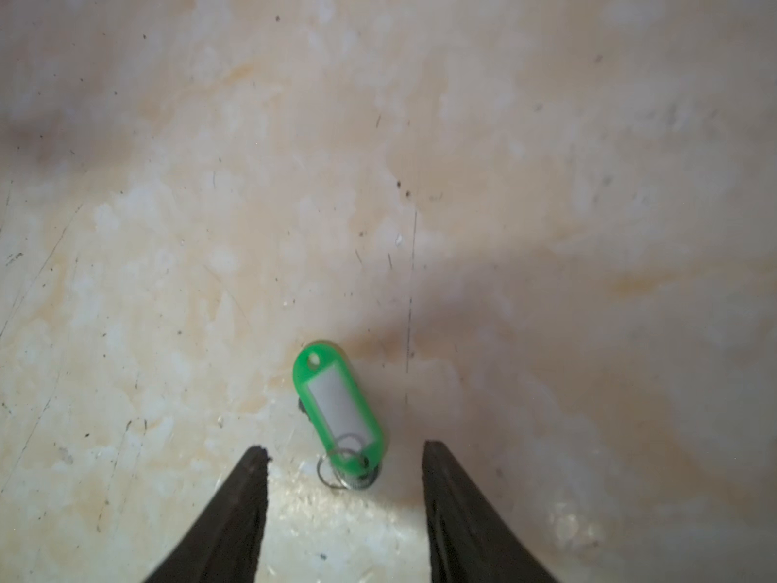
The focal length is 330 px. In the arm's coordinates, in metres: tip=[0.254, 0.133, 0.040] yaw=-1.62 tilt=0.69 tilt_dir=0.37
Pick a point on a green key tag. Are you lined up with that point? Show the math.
Green key tag: pixel (339, 403)
Going straight down, the gripper lands at: (372, 440)
Offset right in the picture ≈ -0.014 m
Offset up in the picture ≈ 0.012 m
Picture right, in the arm's axes = (cos(yaw), sin(yaw)) = (cos(-1.62), sin(-1.62)) = (-0.049, -0.999)
Picture up, in the arm's axes = (-sin(yaw), cos(yaw)) = (0.999, -0.049)
Move = offset right · picture right + offset up · picture up = -0.014 · (-0.049, -0.999) + 0.012 · (0.999, -0.049) = (0.013, 0.013) m
Goal = tip + move = (0.254, 0.133) + (0.013, 0.013) = (0.267, 0.146) m
Distance to move = √(0.013² + 0.013²) = 0.018 m
Lined up (within 0.02 m)? 0.018 < 0.02, so yes
